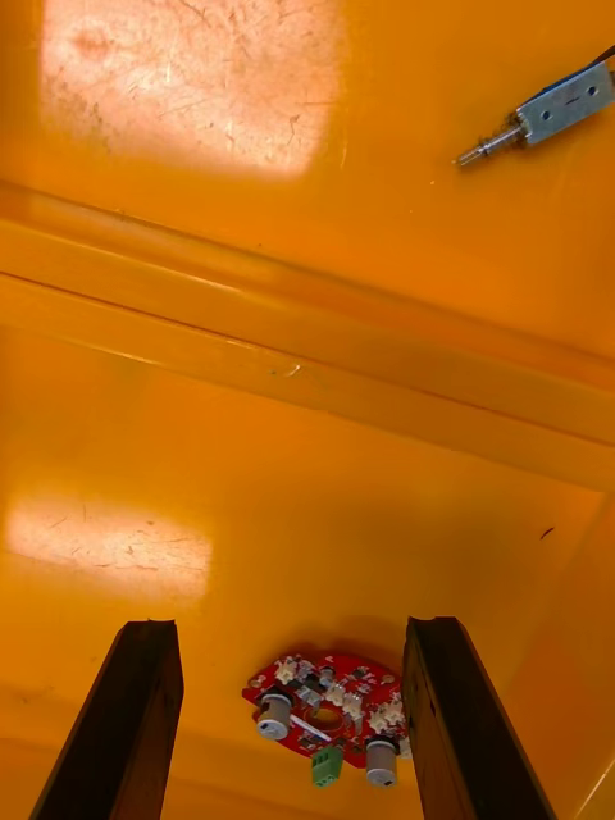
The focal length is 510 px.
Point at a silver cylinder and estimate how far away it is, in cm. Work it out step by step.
Position in the image: (381, 759)
Endpoints: (381, 738), (381, 787)
Span in pixels = 787 - 738 = 49 px
Real span ≈ 2.5 cm
Distance = focal length × real span / span in pixels = 510 × 2.5 / 49 = 26.0 cm
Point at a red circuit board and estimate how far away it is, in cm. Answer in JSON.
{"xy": [345, 701], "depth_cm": 25.3}
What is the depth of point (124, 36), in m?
0.181
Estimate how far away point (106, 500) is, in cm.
24.0
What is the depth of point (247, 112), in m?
0.186
